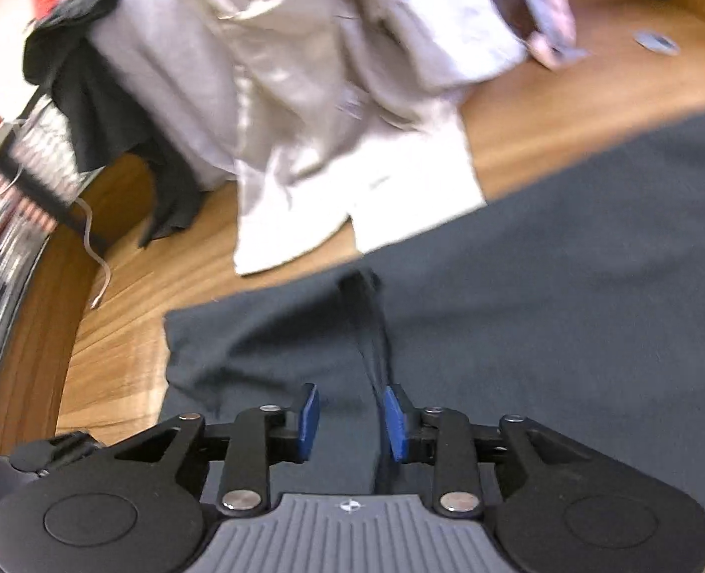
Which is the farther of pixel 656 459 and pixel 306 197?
pixel 306 197

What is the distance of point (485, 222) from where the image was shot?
0.872 ft

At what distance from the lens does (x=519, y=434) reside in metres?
0.079

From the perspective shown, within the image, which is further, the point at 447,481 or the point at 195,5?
the point at 195,5

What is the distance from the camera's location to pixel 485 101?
0.356 meters

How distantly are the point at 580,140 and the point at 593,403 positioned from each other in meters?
0.231

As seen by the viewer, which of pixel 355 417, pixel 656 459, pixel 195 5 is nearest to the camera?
pixel 656 459

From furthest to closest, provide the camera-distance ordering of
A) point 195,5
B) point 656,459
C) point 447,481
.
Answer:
1. point 195,5
2. point 656,459
3. point 447,481

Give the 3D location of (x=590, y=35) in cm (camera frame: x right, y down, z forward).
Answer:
(31.4, -34.0, 34.0)

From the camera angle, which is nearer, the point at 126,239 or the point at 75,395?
the point at 75,395

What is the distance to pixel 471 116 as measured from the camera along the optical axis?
353mm

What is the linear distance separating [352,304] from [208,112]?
315 millimetres

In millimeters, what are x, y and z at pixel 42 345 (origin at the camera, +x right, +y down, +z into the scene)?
(-542, 93, 487)

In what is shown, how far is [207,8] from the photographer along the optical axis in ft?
0.908

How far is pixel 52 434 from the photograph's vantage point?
0.439 metres

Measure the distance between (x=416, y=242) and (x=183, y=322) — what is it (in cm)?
22.4

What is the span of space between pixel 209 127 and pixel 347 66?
188 mm

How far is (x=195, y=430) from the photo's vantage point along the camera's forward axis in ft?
0.260

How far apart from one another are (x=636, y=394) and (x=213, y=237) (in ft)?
1.530

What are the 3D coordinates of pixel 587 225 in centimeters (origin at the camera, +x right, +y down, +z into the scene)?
(16.2, -4.4, 22.3)

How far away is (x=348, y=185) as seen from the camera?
370mm

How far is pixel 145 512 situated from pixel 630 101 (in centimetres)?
44.1

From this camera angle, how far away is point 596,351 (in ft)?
0.604
